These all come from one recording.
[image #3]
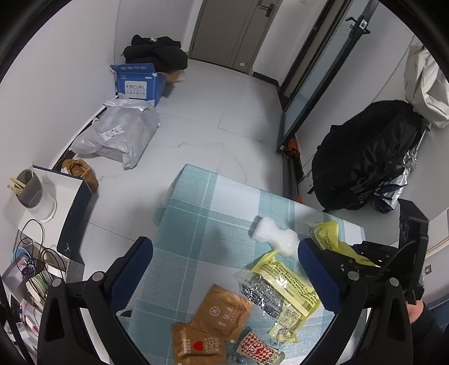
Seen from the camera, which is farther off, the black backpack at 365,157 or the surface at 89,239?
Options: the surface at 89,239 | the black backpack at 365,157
the surface at 89,239

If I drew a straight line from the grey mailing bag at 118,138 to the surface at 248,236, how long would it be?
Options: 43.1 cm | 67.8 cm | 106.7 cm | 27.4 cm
67.8 cm

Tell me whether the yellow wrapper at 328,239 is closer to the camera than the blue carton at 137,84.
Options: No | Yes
Yes

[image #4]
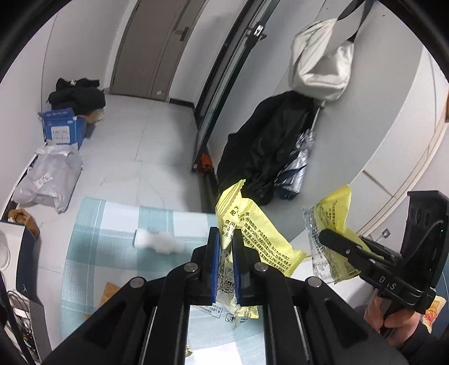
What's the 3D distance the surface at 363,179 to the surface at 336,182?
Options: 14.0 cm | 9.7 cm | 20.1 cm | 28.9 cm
9.7 cm

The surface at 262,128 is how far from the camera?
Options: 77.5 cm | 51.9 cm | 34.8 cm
51.9 cm

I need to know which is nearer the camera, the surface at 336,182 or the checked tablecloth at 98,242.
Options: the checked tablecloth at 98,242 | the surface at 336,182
the checked tablecloth at 98,242

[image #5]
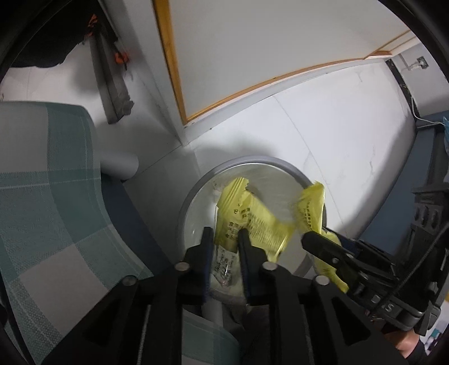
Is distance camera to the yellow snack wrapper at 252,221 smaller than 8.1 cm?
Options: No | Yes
No

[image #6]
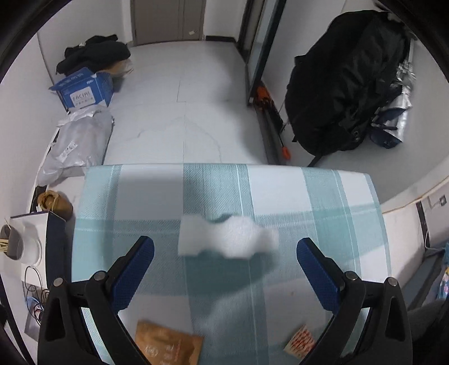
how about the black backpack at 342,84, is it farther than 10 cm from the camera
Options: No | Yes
Yes

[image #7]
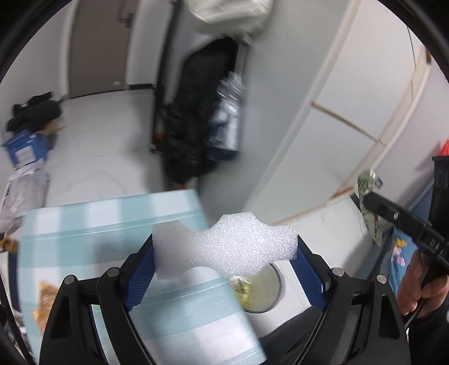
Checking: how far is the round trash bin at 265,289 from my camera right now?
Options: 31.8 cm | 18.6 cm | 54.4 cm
54.4 cm

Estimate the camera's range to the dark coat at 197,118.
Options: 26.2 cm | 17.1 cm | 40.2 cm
40.2 cm

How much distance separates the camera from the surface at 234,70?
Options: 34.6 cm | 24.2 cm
34.6 cm

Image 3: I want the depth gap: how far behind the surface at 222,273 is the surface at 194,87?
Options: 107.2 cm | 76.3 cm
107.2 cm

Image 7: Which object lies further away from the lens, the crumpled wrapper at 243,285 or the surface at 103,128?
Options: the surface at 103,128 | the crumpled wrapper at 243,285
the surface at 103,128

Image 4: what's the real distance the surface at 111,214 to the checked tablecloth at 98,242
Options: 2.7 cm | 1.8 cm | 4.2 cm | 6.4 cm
6.4 cm

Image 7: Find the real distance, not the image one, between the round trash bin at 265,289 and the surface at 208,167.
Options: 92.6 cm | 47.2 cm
47.2 cm

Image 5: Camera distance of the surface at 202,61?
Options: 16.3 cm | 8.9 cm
16.3 cm

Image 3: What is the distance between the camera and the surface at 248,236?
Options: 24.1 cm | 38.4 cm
24.1 cm

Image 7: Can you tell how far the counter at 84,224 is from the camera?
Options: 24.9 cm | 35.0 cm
24.9 cm

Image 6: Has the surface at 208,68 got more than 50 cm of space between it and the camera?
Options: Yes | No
Yes

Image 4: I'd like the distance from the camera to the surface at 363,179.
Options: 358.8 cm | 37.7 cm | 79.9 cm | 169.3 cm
37.7 cm

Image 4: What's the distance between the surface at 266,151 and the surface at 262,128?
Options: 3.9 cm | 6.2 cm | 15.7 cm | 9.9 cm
9.9 cm

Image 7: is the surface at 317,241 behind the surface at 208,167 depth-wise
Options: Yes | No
Yes

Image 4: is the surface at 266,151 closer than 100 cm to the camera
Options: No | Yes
Yes

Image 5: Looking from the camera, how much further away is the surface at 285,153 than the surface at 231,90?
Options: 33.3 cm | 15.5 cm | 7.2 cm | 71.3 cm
15.5 cm

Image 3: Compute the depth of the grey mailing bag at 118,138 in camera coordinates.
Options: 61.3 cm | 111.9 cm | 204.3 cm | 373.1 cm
61.3 cm

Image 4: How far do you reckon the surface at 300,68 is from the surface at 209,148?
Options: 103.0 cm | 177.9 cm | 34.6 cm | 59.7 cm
103.0 cm

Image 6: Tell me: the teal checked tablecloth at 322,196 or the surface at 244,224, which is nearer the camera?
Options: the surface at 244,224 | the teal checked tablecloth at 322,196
the surface at 244,224

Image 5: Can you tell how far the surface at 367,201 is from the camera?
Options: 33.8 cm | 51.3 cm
51.3 cm

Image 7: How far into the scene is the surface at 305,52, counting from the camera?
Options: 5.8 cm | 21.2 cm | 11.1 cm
21.2 cm

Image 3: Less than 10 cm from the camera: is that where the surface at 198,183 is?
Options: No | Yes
No

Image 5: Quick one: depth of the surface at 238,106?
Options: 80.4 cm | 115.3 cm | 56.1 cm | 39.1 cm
39.1 cm

